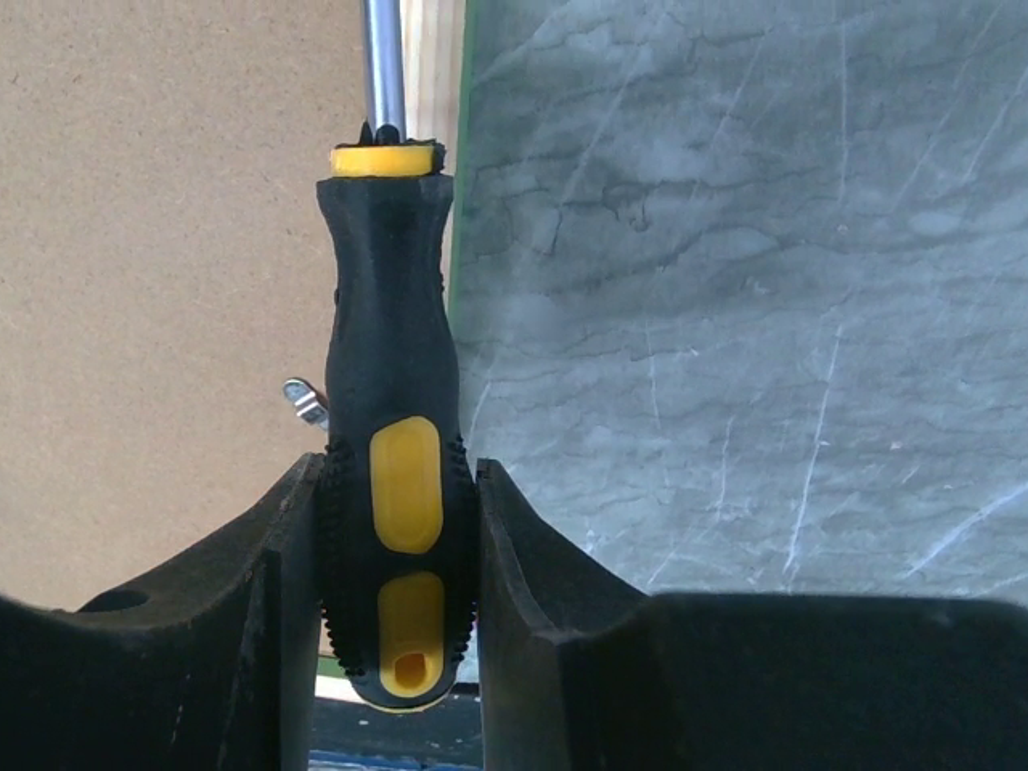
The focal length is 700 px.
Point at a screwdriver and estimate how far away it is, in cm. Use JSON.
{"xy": [397, 505], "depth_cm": 11.6}
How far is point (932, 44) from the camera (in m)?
0.128
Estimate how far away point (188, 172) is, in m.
0.151
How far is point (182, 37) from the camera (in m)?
0.135
